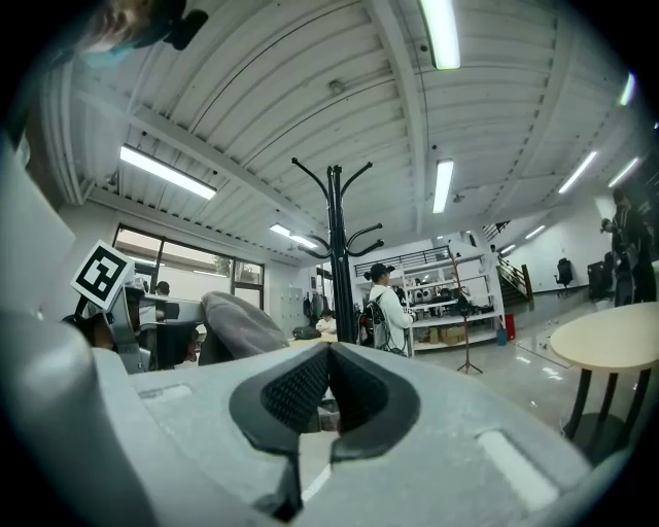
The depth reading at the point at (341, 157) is 1.59 meters.
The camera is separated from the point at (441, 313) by 3.54 meters.
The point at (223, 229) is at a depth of 2.68 meters.
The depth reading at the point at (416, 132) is 1.09 meters.
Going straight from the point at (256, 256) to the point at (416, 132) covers 4.05 meters.
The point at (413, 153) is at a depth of 1.41 meters.
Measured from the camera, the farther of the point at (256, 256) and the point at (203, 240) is the point at (256, 256).
